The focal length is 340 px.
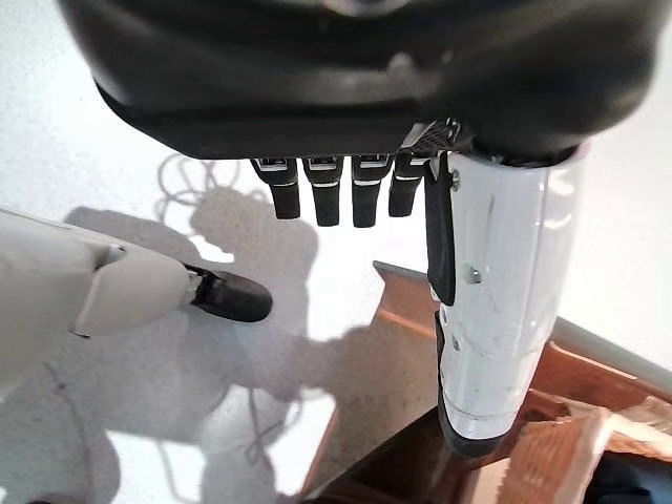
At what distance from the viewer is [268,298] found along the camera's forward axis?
0.44 meters

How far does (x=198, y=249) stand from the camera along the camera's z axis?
43.1cm

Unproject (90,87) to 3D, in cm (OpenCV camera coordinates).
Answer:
(-30.9, -19.3, 41.0)

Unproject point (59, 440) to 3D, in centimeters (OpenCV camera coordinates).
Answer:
(-31.4, 21.4, 36.9)

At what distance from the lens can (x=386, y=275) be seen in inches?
19.87

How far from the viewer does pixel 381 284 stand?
0.51 metres

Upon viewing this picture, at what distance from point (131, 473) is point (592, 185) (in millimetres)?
871

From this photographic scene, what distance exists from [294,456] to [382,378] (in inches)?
6.11

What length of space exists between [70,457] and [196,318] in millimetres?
192

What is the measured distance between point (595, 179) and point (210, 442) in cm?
80.3

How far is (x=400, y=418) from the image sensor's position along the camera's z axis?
494mm

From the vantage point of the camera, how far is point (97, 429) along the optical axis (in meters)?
0.38

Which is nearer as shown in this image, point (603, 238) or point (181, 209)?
point (181, 209)

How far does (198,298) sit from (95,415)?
179 mm

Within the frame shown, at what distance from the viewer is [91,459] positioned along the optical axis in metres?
0.38

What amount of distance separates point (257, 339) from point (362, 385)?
164 mm

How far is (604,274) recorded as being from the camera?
65.6cm

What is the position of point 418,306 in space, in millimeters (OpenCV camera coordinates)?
(110, 90, 509)

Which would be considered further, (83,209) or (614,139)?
(614,139)

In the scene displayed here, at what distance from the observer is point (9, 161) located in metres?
0.38

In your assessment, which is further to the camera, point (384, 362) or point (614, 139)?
point (614, 139)
